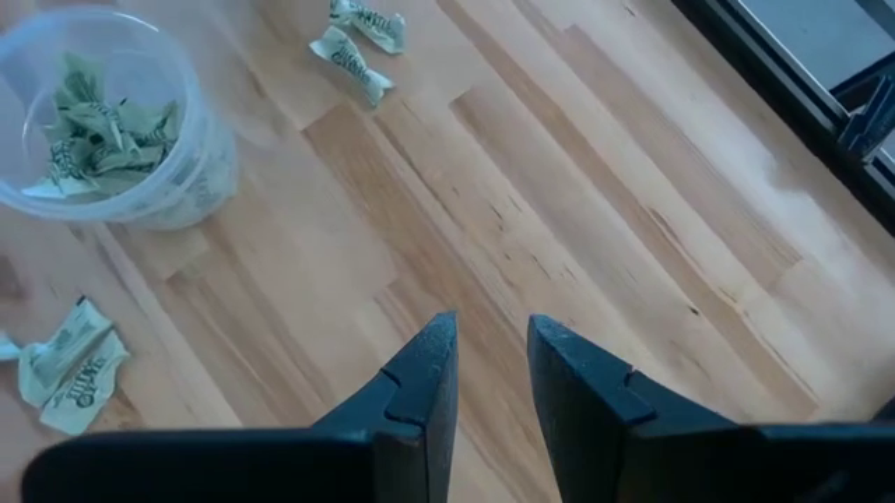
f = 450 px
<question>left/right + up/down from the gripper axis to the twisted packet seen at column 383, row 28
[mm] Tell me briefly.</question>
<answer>Approximately 63mm to the left and 92mm up.</answer>
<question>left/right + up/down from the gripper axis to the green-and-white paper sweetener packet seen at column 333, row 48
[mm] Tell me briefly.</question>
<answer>Approximately 95mm to the left and 79mm up.</answer>
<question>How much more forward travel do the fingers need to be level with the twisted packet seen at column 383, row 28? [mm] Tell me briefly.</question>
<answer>Looks like 254mm.</answer>
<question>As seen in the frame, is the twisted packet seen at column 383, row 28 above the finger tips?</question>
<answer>Yes.</answer>
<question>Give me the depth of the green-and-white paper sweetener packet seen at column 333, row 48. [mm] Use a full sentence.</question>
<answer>The green-and-white paper sweetener packet seen at column 333, row 48 sits about 306mm away.</answer>
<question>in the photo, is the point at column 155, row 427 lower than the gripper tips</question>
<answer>Yes.</answer>
